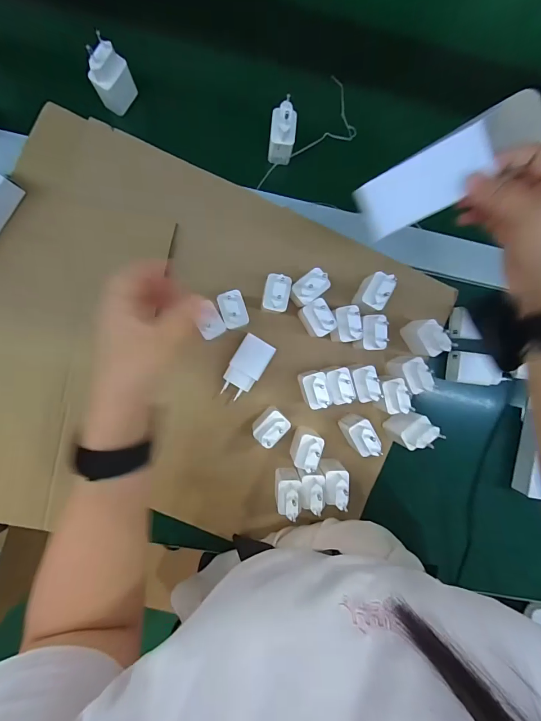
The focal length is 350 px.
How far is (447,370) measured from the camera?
45.2 cm

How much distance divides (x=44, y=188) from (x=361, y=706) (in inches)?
20.41

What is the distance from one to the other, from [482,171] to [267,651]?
0.325 metres

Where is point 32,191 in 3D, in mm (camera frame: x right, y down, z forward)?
(-270, -192, 394)

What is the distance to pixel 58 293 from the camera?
0.450 meters

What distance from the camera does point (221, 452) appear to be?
43.9cm

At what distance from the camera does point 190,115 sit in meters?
0.716

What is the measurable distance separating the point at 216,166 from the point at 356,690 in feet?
2.851

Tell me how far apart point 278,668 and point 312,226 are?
454mm

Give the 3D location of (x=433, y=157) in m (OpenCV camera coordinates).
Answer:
(0.118, -0.147, 0.251)

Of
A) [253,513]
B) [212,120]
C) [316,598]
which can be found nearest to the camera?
[316,598]

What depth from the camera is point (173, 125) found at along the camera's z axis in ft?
2.324

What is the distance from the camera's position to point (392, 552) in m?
0.349

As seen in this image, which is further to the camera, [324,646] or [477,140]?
[477,140]

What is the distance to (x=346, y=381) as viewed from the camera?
1.204 ft

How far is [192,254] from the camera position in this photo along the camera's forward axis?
0.447 meters

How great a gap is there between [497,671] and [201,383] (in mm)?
349

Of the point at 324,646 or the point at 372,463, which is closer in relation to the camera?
the point at 324,646

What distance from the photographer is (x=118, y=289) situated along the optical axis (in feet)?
0.873

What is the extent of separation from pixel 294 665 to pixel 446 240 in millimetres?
427

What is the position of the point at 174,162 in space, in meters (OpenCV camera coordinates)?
(-0.113, -0.233, 0.410)

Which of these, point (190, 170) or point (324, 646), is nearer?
point (324, 646)

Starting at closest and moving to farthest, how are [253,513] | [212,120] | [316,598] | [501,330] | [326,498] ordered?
1. [316,598]
2. [501,330]
3. [326,498]
4. [253,513]
5. [212,120]
